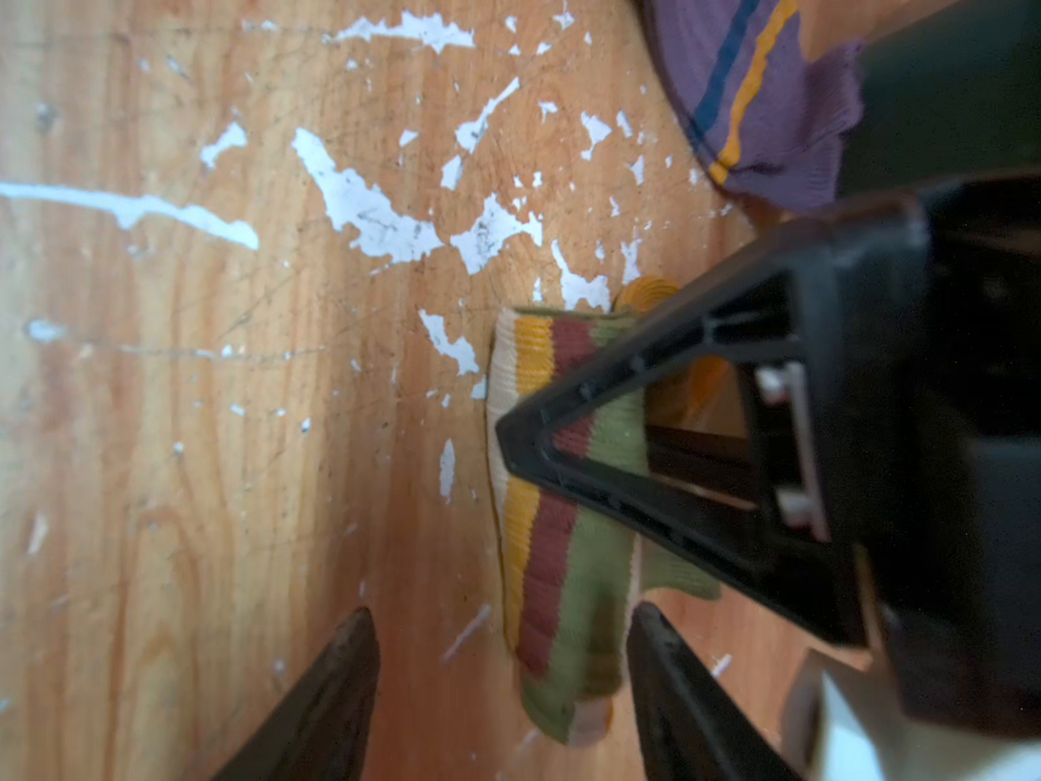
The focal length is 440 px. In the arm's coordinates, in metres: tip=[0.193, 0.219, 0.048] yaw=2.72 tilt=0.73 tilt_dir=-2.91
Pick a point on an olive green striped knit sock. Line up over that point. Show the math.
Olive green striped knit sock: pixel (571, 560)
Spot straight below the gripper: (431, 566)
Offset right in the image: about 0.025 m
Offset up in the image: about 0.005 m
Image right, in the arm's axes = (cos(yaw), sin(yaw)) = (cos(2.72), sin(2.72)) = (-0.912, 0.409)
Image up, in the arm's axes = (-sin(yaw), cos(yaw)) = (-0.409, -0.912)
Move = offset right * image right + offset up * image up = 0.025 * (-0.912, 0.409) + 0.005 * (-0.409, -0.912) = (-0.025, 0.006) m
Goal = tip + move = (0.193, 0.219) + (-0.025, 0.006) = (0.168, 0.225) m
Distance to move = sqrt((-0.025)^2 + 0.006^2) = 0.026 m
Lined up already (within 0.02 m)? 0.026 >= 0.02, so no
